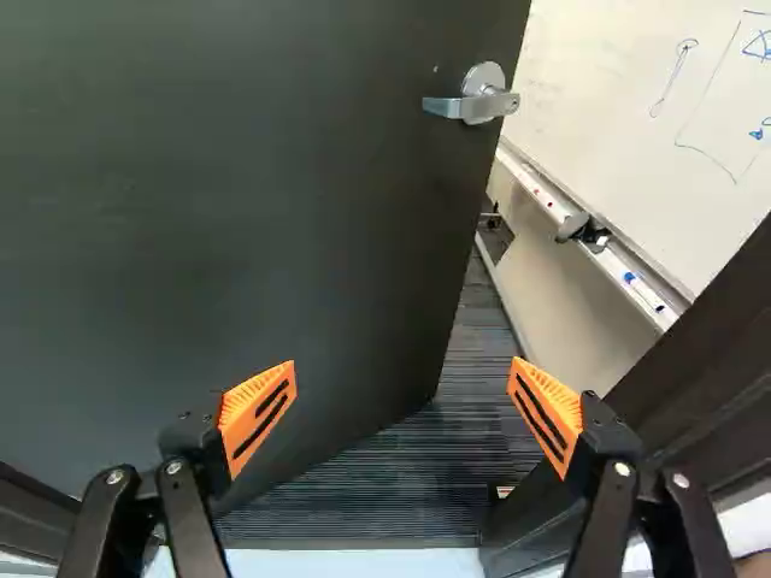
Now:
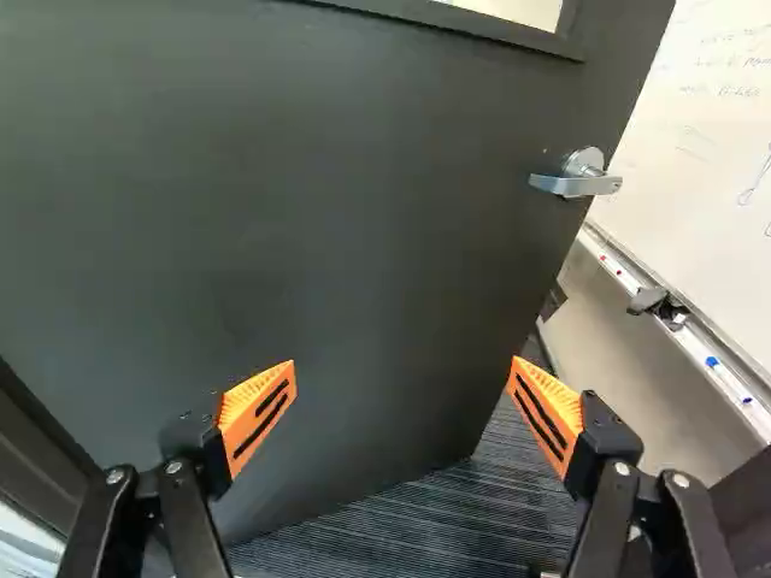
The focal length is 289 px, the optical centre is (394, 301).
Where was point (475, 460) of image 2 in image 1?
[437, 402]
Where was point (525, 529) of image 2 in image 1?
[488, 452]
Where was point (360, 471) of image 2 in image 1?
[324, 431]
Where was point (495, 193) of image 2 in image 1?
[392, 124]
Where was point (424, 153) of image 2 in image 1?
[293, 81]
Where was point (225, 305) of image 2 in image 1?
[102, 286]
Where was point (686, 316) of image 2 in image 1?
[607, 237]
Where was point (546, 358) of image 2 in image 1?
[498, 300]
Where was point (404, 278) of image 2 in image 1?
[311, 232]
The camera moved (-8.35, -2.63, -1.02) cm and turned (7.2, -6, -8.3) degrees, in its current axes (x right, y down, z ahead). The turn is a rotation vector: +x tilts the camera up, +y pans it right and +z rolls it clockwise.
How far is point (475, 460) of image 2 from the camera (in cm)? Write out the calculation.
In image 1: (437, 402)
Lens distortion: small
With the camera's turn undone = (437, 402) rotated by (-7.2, 6, 8.3) degrees = (453, 455)
Disparity in x = 453 - 475 = -22 px
Pixels from centre = 453 - 394 = 59 px
Depth = (focal length * move right - pixels from centre * move ahead) / disparity = (289 * (-8.35) - 59 * (-1.02)) / (-22) = (-2413.15 - (-60.18)) / (-22) = -2352.97 / (-22) = 107.0 cm
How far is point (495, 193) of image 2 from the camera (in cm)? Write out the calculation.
In image 1: (392, 124)
Lens distortion: small
With the camera's turn undone = (392, 124) rotated by (-7.2, 6, 8.3) degrees = (443, 173)
Disparity in x = 443 - 495 = -52 px
Pixels from centre = 443 - 394 = 49 px
Depth = (focal length * move right - pixels from centre * move ahead) / disparity = (289 * (-8.35) - 49 * (-1.02)) / (-52) = (-2413.15 - (-49.98)) / (-52) = -2363.17 / (-52) = 45.4 cm
